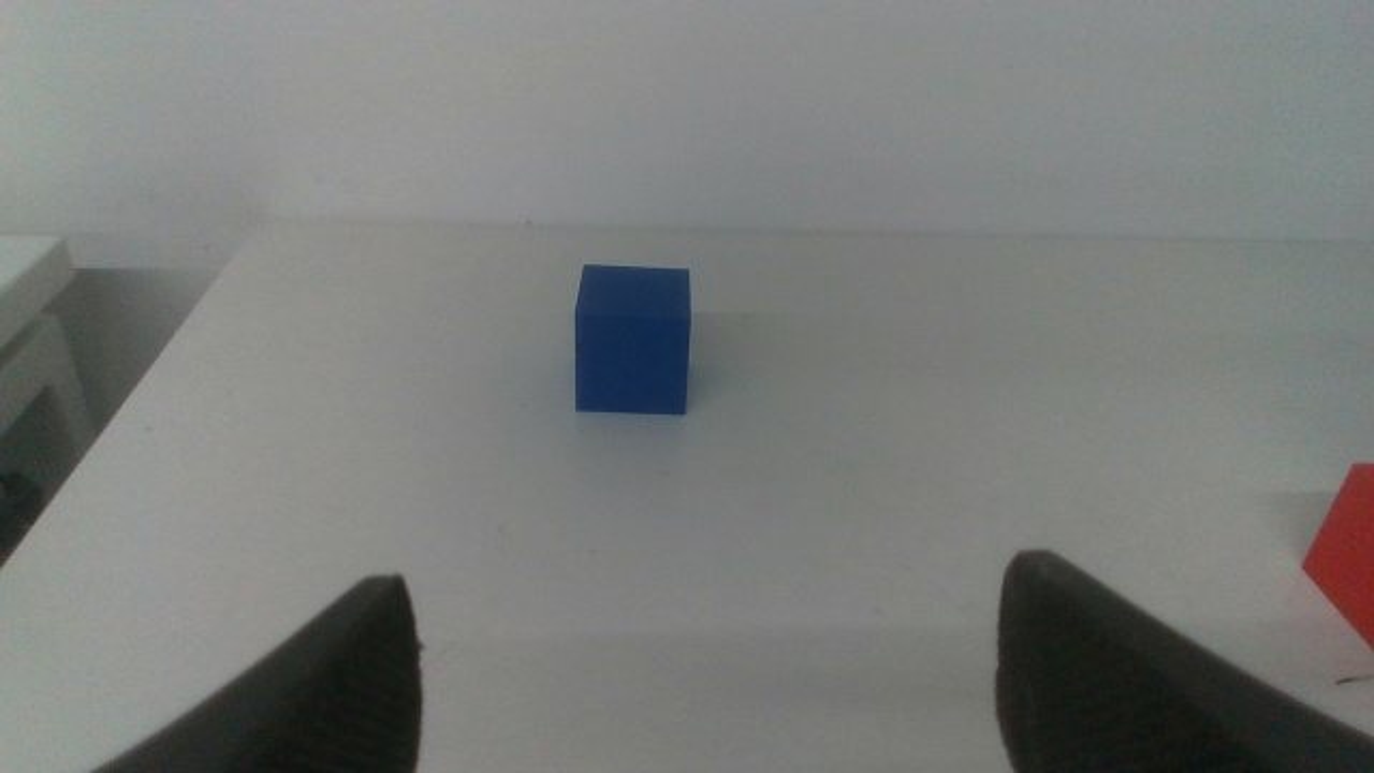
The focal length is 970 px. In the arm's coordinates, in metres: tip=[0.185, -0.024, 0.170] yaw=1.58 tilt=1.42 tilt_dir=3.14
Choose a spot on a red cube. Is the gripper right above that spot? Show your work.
Red cube: pixel (1338, 565)
Going straight down, the gripper lands: below the picture
Offset right in the picture ≈ 0.239 m
Offset up in the picture ≈ 0.182 m
Picture right, in the arm's axes = (cos(yaw), sin(yaw)) = (cos(1.58), sin(1.58)) = (-0.009, 1.000)
Picture up, in the arm's axes = (-sin(yaw), cos(yaw)) = (-1.000, -0.009)
Move = offset right × picture right + offset up × picture up = 0.239 × (-0.009, 1.000) + 0.182 × (-1.000, -0.009) = (-0.184, 0.237) m
New position = tip + move = (0.185, -0.024) + (-0.184, 0.237) = (0.001, 0.213) m
Length of the move = √((-0.184)² + 0.237²) = 0.300 m
Lined up (within 0.02 m)? 0.300 ≥ 0.02, so no
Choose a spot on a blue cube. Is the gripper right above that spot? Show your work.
Blue cube: pixel (632, 299)
Going straight down, the gripper lands: below the picture
Offset right in the picture ≈ -0.020 m
Offset up in the picture ≈ 0.298 m
Picture right, in the arm's axes = (cos(yaw), sin(yaw)) = (cos(1.58), sin(1.58)) = (-0.009, 1.000)
Picture up, in the arm's axes = (-sin(yaw), cos(yaw)) = (-1.000, -0.009)
Move = offset right × picture right + offset up × picture up = -0.020 × (-0.009, 1.000) + 0.298 × (-1.000, -0.009) = (-0.298, -0.023) m
New position = tip + move = (0.185, -0.024) + (-0.298, -0.023) = (-0.113, -0.047) m
Length of the move = √((-0.298)² + (-0.023)²) = 0.299 m
Lined up (within 0.02 m)? 0.299 ≥ 0.02, so no
